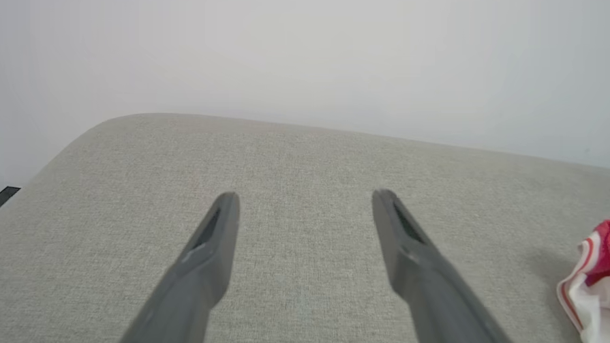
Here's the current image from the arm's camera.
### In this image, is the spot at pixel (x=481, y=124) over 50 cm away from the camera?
Yes

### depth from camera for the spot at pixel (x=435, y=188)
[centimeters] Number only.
37.1

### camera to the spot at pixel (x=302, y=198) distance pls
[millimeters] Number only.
335

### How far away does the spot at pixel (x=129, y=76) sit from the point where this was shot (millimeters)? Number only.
618

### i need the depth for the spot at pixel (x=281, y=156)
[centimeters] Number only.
39.8

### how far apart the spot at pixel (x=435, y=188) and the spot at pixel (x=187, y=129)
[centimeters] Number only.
32.0

